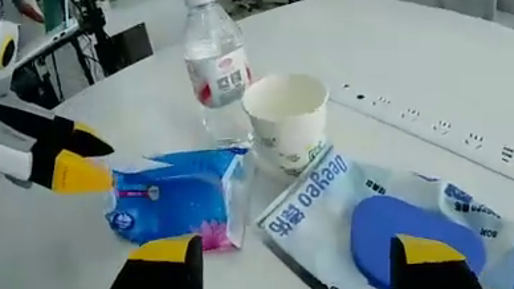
For someone opposite the camera, to bring the bottle located at (x=215, y=53) closer to the white power strip, should I say move it to your left or right?
left
Hooking the white power strip and towing it rightward across the picture would take it which way, away from the centre or toward the centre?
away from the centre
In a pixel editor, which arrow, right or left, would you hold to drag a marker placed on the paper cup over to the small blue packet located at (x=191, y=195)?
left
